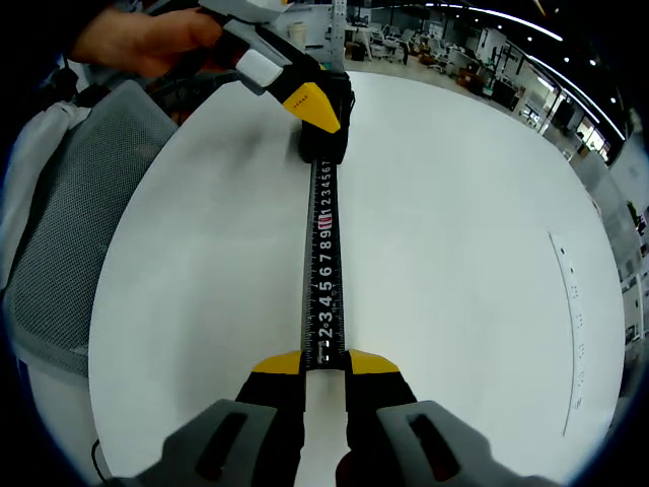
> Estimate how far from the lens the spot at (360, 69) is.
94.9 in from the camera.
> Estimate how far from the lens the case located at (327, 147) is.
7.1 in from the camera.
> Estimate how far from the lens the blade located at (325, 255) is.
5.5 in from the camera.
